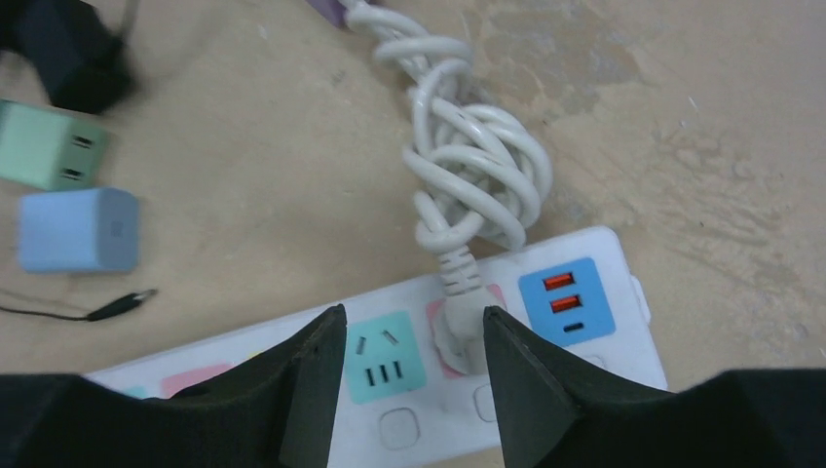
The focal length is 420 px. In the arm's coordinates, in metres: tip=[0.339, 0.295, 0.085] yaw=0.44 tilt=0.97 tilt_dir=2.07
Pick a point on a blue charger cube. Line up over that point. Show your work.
Blue charger cube: pixel (78, 230)
Spot straight below the gripper: (423, 313)
Offset right in the picture ≈ -0.169 m
Offset up in the picture ≈ 0.039 m
Picture right, in the arm's axes = (cos(yaw), sin(yaw)) = (cos(0.44), sin(0.44)) = (0.905, 0.426)
Picture up, in the arm's axes = (-sin(yaw), cos(yaw)) = (-0.426, 0.905)
Move = offset right · picture right + offset up · picture up = -0.169 · (0.905, 0.426) + 0.039 · (-0.426, 0.905) = (-0.170, -0.037) m
New position = tip + move = (0.339, 0.295) + (-0.170, -0.037) = (0.169, 0.258) m
Length of the move = √((-0.170)² + (-0.037)²) = 0.174 m
Lined up to begin with (within 0.02 m)? 0.174 ≥ 0.02, so no
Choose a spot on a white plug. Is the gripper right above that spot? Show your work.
White plug: pixel (459, 331)
Spot straight below the gripper: (423, 313)
Offset right in the picture ≈ 0.014 m
Offset up in the picture ≈ -0.007 m
Picture right, in the arm's axes = (cos(yaw), sin(yaw)) = (cos(0.44), sin(0.44)) = (0.905, 0.426)
Picture up, in the arm's axes = (-sin(yaw), cos(yaw)) = (-0.426, 0.905)
Move = offset right · picture right + offset up · picture up = 0.014 · (0.905, 0.426) + (-0.007) · (-0.426, 0.905) = (0.016, 0.000) m
New position = tip + move = (0.339, 0.295) + (0.016, 0.000) = (0.355, 0.295) m
Length of the move = √(0.016² + 0.000²) = 0.016 m
Lined up (within 0.02 m)? 0.016 < 0.02, so yes
